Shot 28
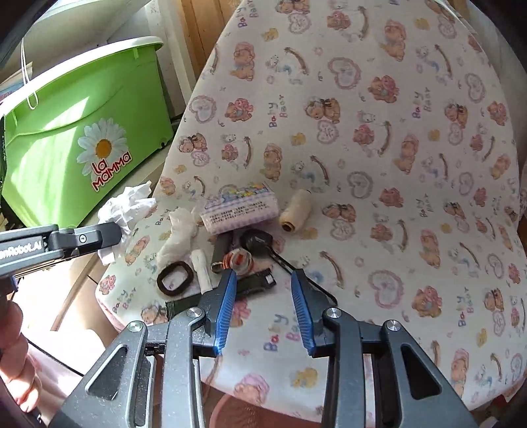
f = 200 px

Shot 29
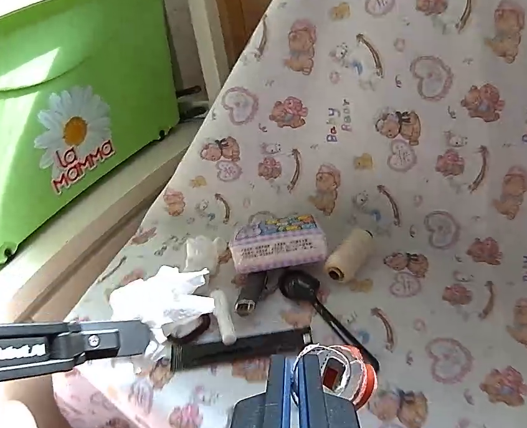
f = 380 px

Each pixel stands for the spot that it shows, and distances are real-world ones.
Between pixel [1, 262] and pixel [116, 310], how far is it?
26.7 cm.
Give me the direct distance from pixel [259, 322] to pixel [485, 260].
19.6 cm.
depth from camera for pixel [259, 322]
27.6 cm.
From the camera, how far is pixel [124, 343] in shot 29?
17.9 cm.
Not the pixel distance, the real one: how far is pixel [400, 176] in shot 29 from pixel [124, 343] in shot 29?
25.2 cm.
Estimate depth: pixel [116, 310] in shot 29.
20.6 cm.
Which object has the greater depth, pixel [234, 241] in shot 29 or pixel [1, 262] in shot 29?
Pixel [1, 262] in shot 29.
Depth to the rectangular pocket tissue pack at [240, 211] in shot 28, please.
19.1 cm.
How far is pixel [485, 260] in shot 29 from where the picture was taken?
28.3 cm.
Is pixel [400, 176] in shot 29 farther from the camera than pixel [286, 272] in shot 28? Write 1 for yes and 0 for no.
1
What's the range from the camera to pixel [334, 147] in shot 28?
21.0 cm.
